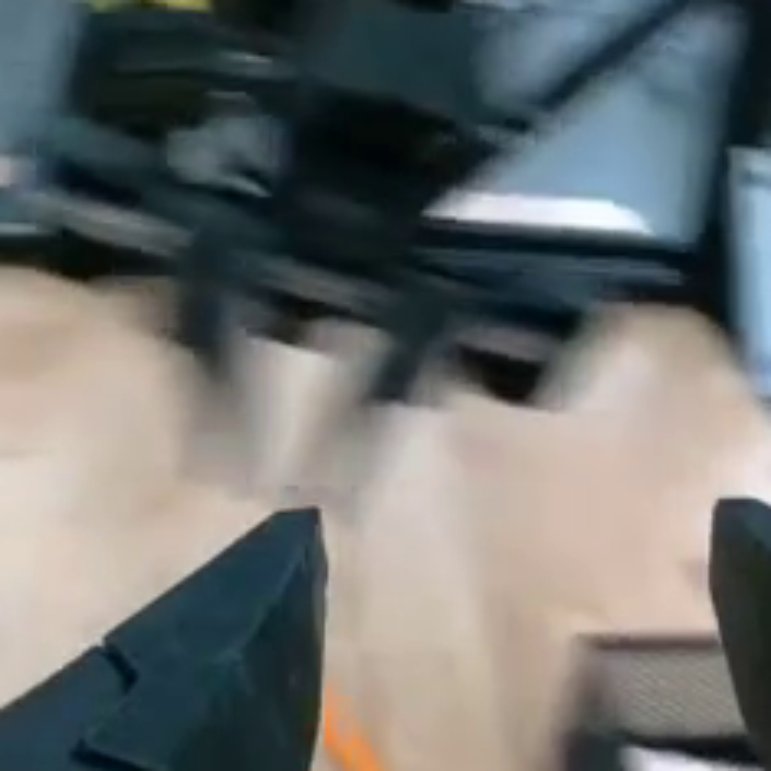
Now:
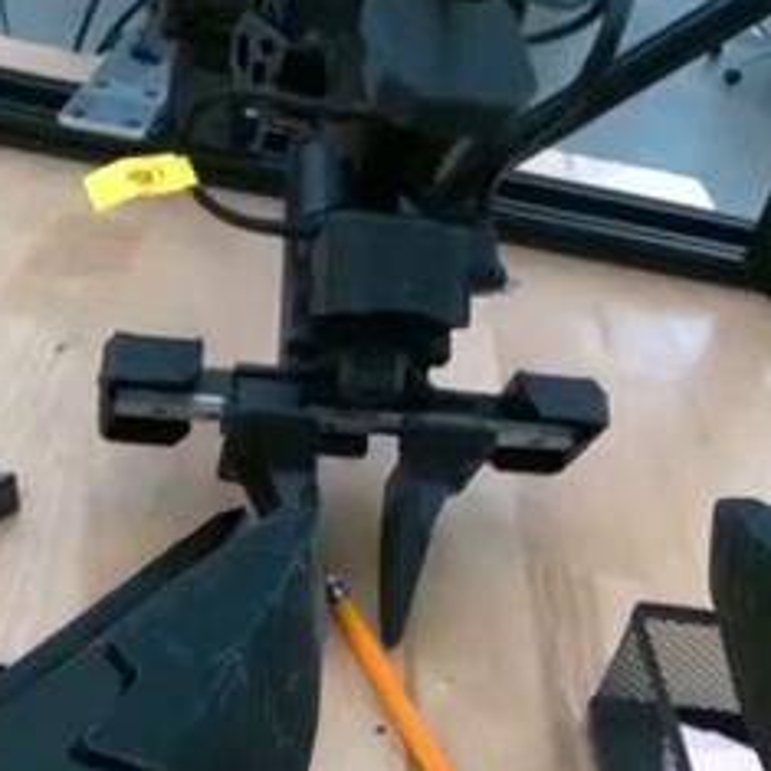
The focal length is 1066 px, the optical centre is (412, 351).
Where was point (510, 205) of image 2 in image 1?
[439, 254]
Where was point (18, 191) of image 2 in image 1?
out of view
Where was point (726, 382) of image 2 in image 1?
[664, 404]
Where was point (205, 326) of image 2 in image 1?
[147, 416]
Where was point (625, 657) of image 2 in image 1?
[576, 692]
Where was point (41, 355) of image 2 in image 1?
out of view
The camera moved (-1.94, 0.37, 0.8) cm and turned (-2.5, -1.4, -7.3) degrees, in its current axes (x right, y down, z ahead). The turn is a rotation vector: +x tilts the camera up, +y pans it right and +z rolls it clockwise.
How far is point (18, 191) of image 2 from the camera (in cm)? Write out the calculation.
Match in image 1: out of view, so can't triangulate
Depth by eye ≈ 56.9 cm
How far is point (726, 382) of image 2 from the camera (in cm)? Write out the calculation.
Match in image 1: (664, 404)
Lens distortion: small
Without the rotation = (664, 404) rotated by (2.5, 1.4, 7.3) degrees = (685, 391)
Disparity in x = 685 - 726 = -41 px
Pixels from centre = 685 - 412 = 273 px
Depth = (focal length × move right - pixels from centre × move ahead) / disparity = (1066 × (-1.94) - 273 × 0.8) / (-41) = (-2068.04 - 218.4) / (-41) = -2286.44 / (-41) = 55.8 cm
